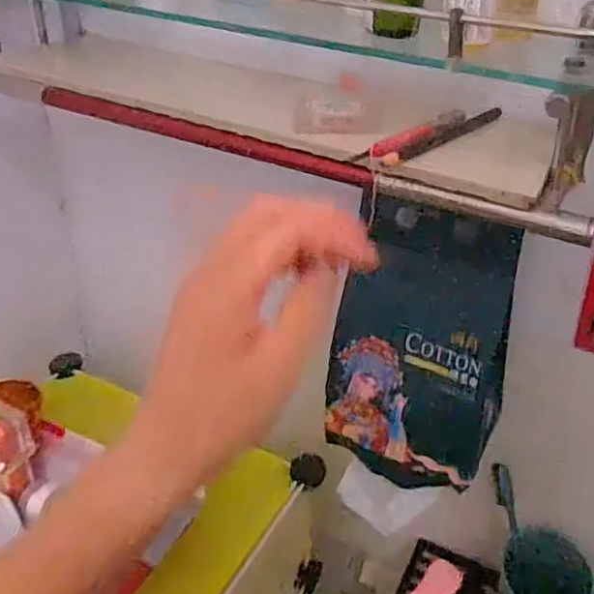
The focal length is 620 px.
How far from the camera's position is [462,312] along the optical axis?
480 millimetres

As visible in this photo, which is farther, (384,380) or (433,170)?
(384,380)

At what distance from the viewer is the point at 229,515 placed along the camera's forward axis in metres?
0.655

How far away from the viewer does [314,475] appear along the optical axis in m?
0.695

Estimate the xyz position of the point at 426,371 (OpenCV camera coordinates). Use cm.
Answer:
(10.8, 5.7, 50.6)

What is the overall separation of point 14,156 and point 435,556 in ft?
2.062

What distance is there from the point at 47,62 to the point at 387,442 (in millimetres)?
497

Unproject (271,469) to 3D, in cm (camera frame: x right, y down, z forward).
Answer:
(-1.7, 16.2, 66.8)

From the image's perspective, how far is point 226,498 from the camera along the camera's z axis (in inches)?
26.01

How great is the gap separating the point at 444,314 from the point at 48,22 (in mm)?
472

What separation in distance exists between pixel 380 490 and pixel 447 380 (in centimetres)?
13.4

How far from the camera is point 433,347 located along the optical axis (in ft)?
1.634

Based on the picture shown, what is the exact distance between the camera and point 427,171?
373 millimetres

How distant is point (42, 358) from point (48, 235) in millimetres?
151

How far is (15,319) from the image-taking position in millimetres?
810

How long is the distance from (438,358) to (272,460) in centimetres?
24.3

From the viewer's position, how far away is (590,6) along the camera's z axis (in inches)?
14.76

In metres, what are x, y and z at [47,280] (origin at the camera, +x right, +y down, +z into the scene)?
(-0.289, -0.031, 0.814)

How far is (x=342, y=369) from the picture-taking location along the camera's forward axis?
1.769 ft

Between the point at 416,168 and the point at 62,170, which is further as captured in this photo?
the point at 62,170

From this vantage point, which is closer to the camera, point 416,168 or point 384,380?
point 416,168

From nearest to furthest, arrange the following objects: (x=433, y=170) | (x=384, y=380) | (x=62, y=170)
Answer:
(x=433, y=170) → (x=384, y=380) → (x=62, y=170)

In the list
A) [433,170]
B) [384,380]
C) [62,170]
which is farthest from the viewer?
[62,170]
